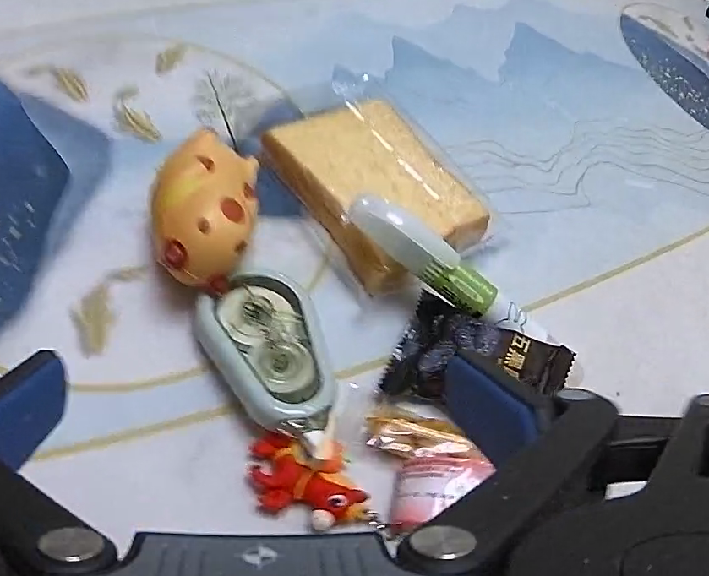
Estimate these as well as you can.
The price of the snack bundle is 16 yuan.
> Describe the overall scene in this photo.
A small cluster of toys, stationery and packaged snacks sits on a surface printed with blue mountains, gold lines and leaf-like shapes. The dark jaws of a gripper with blue pads reach in from the bottom corners.
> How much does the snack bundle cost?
16 yuan
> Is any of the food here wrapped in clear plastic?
Yes, the slice of bread is in a clear plastic wrapper.
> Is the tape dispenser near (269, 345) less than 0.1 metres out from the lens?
no
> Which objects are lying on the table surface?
There is a spotted yellow-orange toy, a wrapped slice of bread, a correction tape, a white and green tube-shaped item, a red animal figurine, and some small packaged snacks.
